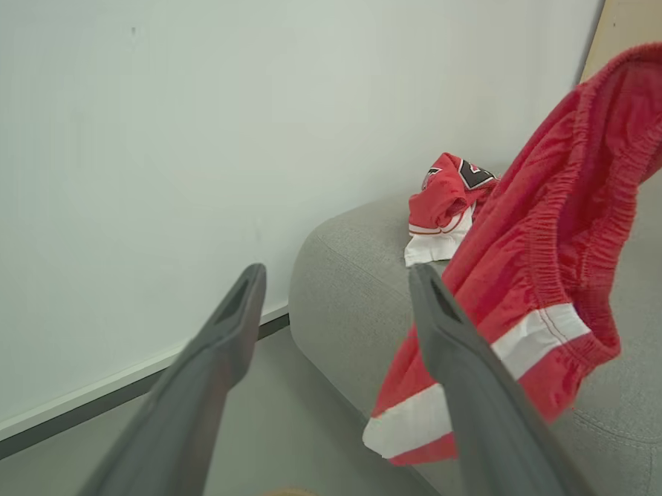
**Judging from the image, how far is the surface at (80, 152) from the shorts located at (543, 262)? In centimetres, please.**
53.3 centimeters

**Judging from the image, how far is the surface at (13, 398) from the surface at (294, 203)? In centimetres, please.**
55.7 centimeters

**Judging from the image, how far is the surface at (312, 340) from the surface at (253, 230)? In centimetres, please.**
23.9 centimeters

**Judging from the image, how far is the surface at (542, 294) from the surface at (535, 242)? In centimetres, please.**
3.1 centimeters

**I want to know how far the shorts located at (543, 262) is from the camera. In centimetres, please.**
20.9 centimeters

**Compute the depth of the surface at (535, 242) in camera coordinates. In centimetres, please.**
21.3 centimeters

